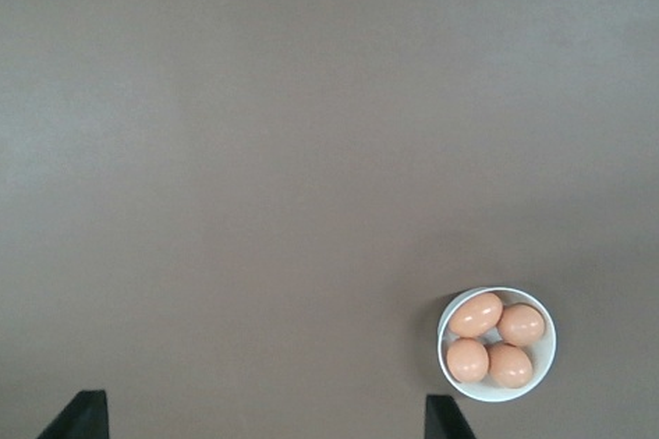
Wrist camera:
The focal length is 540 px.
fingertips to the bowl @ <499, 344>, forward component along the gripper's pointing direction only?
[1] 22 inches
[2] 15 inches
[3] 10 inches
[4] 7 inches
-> 2
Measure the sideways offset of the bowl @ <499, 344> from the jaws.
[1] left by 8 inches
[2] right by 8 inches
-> 2
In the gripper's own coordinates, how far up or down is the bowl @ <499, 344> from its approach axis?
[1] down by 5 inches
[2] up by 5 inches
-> 1
